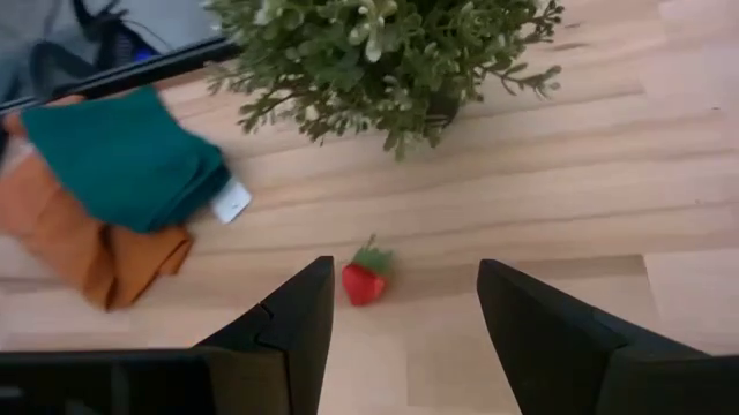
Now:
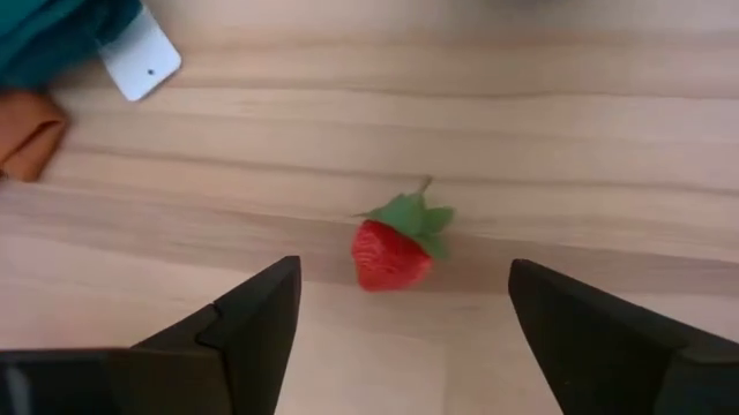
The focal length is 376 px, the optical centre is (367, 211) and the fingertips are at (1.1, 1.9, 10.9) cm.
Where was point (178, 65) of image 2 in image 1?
[249, 200]
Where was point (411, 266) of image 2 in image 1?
[372, 286]
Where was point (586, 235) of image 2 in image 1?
[475, 256]
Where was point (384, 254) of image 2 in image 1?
[356, 281]
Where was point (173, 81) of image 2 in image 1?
[247, 209]
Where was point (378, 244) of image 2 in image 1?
[353, 277]
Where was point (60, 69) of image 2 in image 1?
[191, 212]
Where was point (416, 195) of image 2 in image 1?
[371, 247]
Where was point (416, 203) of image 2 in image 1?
[371, 251]
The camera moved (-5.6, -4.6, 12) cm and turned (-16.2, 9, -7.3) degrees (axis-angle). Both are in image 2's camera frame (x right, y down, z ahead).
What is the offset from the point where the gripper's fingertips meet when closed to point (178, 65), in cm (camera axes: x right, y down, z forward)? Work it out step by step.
In image 1: (249, 200)
Lens distortion: small
Corrected for the turn = (249, 200) rotated by (16.2, -9, 7.3) degrees = (181, 64)
Shift in x = 181 - 178 = 3 px, too small to triangulate
Depth ≈ 19.1 cm
Right of the camera = (x - centre x) · depth / focal length = (178 - 367) · 19.1 / 376 = -9.6 cm
Down from the camera = (y - centre y) · depth / focal length = (65 - 211) · 19.1 / 376 = -7.4 cm
From the fingertips = (right, down, depth) - fingertips = (-9.6, -7.4, 19.1) - (1.1, 1.9, 10.9) = (-10.7, -9.3, 8.2) cm
Would the fingertips close on that exact spot? no
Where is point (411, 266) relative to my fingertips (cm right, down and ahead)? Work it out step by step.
In image 1: (372, 286)
Lens distortion: small
Corrected for the turn = (372, 286) rotated by (16.2, -9, 7.3) degrees = (310, 175)
Shift in x = 310 - 411 = -101 px
Pixels from centre = 310 - 367 = -57 px
Depth = (focal length · move right - pixels from centre · move ahead) / shift = (376 · (-5.6) - (-57) · 12) / (-101) = (-2105.6 - (-684)) / (-101) = -1421.6 / (-101) = 14.1 cm
Right of the camera = (x - centre x) · depth / focal length = (411 - 367) · 14.1 / 376 = 1.6 cm
Down from the camera = (y - centre y) · depth / focal length = (266 - 211) · 14.1 / 376 = 2.1 cm
From the fingertips = (right, down, depth) - fingertips = (1.6, 2.1, 14.1) - (1.1, 1.9, 10.9) = (0.5, 0.2, 3.2) cm
Would the fingertips close on that exact spot? no
